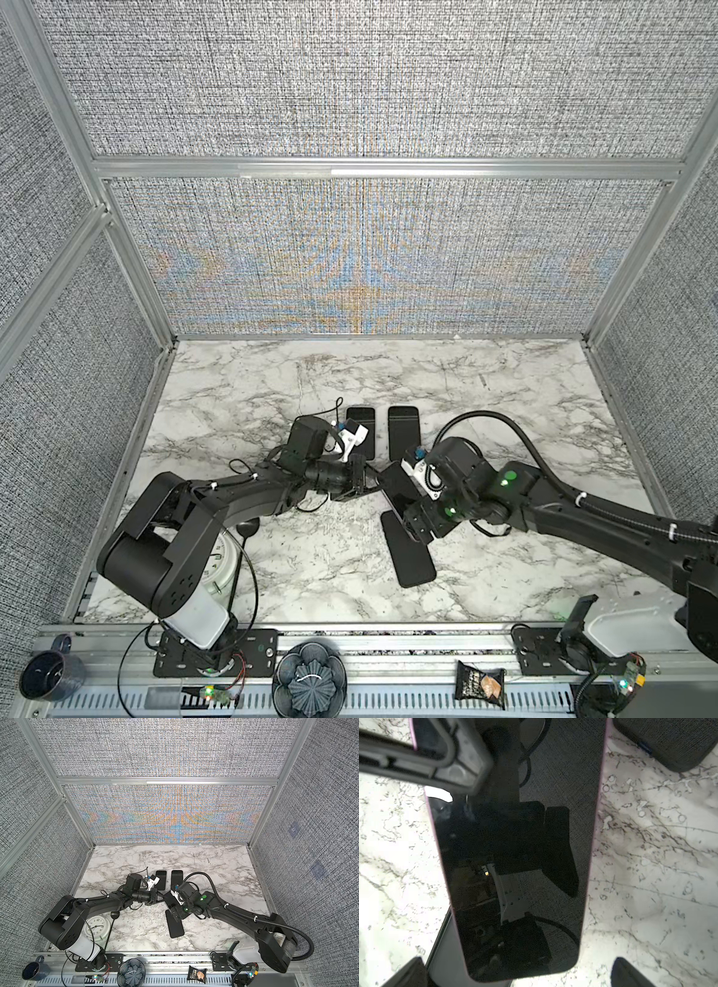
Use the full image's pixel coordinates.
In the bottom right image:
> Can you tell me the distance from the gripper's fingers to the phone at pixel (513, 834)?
5.8cm
